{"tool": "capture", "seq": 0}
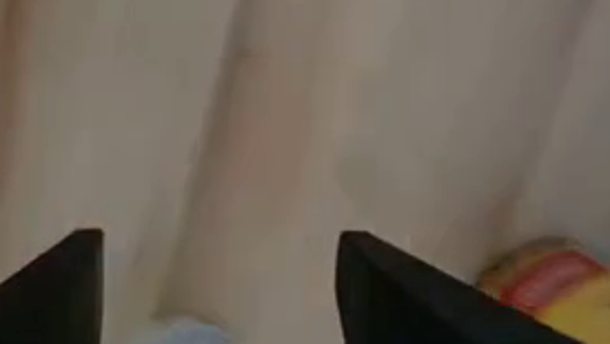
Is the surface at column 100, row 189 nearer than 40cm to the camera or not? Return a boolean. true
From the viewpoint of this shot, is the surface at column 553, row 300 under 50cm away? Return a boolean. true
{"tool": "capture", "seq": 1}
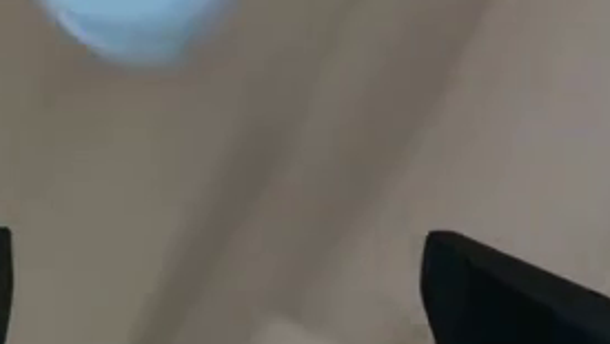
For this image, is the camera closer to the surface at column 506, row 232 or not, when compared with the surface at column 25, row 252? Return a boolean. false
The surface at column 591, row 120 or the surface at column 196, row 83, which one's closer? the surface at column 196, row 83
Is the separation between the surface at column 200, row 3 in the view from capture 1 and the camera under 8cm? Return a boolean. false
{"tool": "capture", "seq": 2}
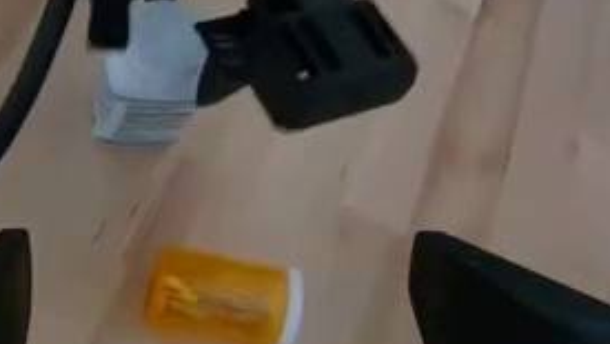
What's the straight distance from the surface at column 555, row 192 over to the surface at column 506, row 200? 4cm
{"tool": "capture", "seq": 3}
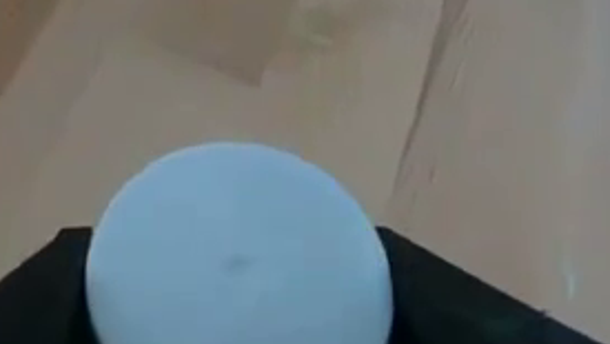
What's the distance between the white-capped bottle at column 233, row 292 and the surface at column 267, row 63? 14cm
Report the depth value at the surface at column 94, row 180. 19cm
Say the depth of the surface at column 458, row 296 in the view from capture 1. 10cm
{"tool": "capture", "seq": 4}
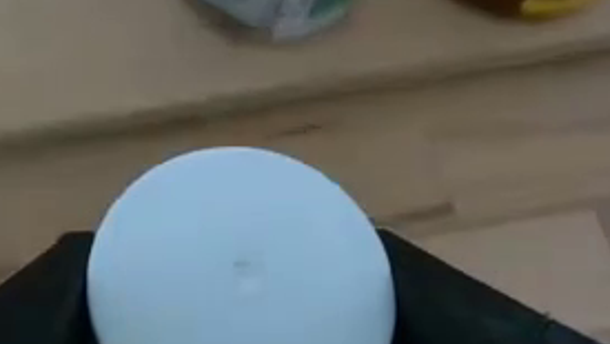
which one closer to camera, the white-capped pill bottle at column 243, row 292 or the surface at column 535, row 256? the white-capped pill bottle at column 243, row 292
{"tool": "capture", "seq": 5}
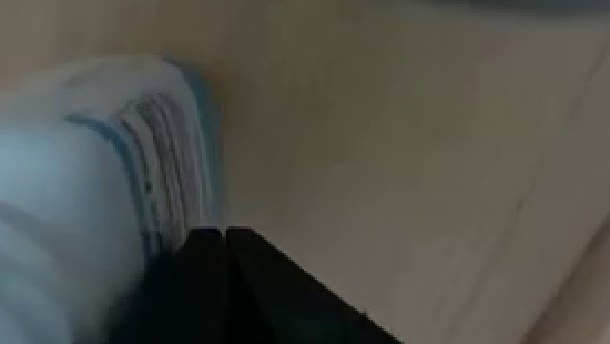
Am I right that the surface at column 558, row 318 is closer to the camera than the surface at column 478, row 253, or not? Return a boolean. false
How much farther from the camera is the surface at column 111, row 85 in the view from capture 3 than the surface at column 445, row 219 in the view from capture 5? 6cm
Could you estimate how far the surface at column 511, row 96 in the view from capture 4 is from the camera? 30cm
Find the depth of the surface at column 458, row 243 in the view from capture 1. 11cm
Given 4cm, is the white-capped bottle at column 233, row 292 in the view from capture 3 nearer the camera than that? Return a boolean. false
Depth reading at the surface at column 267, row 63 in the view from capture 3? 22cm
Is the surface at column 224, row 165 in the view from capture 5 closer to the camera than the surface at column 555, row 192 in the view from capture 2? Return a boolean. true
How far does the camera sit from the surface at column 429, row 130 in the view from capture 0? 30cm
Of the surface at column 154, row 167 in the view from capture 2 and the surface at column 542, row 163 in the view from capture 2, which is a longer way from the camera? the surface at column 542, row 163 in the view from capture 2
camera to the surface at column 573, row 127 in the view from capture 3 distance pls 24cm
